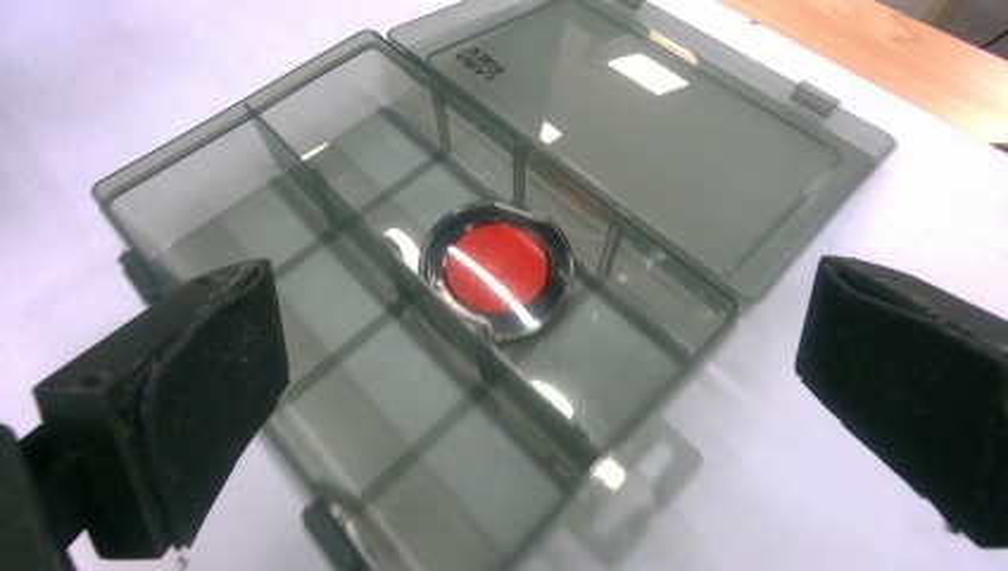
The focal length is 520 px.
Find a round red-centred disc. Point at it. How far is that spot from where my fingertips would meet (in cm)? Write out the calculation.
Where the fingertips would meet: at (544, 315), depth ≈ 11.2 cm
Round red-centred disc: at (498, 265), depth ≈ 20.8 cm
Forward = object depth − fingertip depth = 20.8 − 11.2 = 9.6 cm
Right of the fingertips ≈ -1.1 cm
Down from the fingertips ≈ -1.4 cm
Distance = √(forward² + right² + down²) = √(9.6² + (-1.1)² + (-1.4)²) = 9.8 cm
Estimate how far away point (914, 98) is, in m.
0.28
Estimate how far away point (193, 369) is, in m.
0.06
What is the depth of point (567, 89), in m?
0.27
